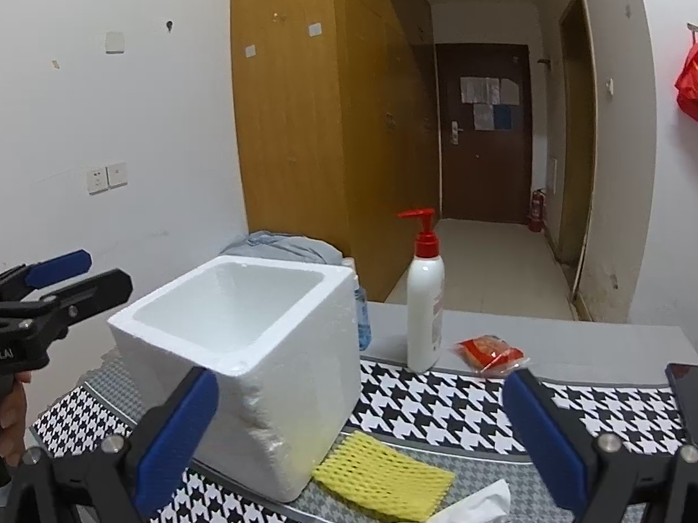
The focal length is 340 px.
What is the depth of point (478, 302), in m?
2.016
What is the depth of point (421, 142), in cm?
273.6
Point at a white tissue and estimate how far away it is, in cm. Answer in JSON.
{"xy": [482, 503], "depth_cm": 20.6}
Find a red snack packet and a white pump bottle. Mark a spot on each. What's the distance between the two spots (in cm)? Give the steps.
Red snack packet: pixel (490, 353), depth ≈ 39.1 cm
White pump bottle: pixel (424, 322), depth ≈ 37.7 cm
Offset in the image plane ≈ 9.8 cm
Depth offset = 39.1 - 37.7 = 1.4 cm
Total distance = sqrt(offset in the image plane^2 + depth offset^2) = sqrt(9.8^2 + 1.4^2) = 9.9 cm
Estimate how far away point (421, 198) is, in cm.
285.8
